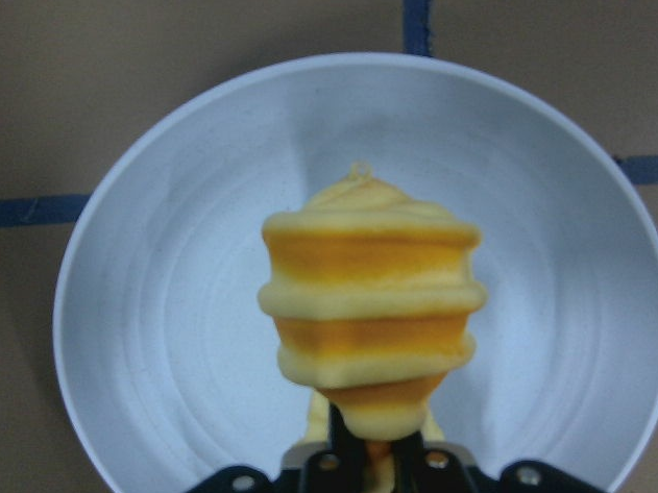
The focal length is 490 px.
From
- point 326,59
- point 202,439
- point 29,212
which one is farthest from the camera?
point 202,439

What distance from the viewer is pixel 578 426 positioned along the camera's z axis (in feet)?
0.577

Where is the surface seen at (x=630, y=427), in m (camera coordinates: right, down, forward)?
(0.102, 0.062, 0.163)

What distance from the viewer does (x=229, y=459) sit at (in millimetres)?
197

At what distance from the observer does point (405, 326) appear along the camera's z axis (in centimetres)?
11.3

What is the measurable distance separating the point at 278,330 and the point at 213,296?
65mm

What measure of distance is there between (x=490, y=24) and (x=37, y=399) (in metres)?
0.220

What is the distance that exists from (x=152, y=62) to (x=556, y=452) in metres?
0.199

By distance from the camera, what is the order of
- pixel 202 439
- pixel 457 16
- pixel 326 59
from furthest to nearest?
pixel 202 439, pixel 457 16, pixel 326 59

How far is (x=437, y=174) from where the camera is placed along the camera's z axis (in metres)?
0.164

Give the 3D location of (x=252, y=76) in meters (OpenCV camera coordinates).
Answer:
(-0.021, -0.047, 0.133)

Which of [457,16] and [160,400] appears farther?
[160,400]

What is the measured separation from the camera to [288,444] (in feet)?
0.642

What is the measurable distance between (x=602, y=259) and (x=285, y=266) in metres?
0.106

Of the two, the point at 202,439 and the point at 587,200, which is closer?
the point at 587,200

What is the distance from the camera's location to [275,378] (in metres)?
0.188

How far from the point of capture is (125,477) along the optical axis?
178 mm

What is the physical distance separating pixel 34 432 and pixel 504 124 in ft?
0.708

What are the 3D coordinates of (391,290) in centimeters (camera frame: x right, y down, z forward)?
(1.4, 1.0, 11.2)

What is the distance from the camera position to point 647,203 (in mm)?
167

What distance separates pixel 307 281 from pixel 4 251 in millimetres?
132

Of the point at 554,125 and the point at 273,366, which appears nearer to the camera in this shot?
the point at 554,125

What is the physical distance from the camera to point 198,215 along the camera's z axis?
167mm
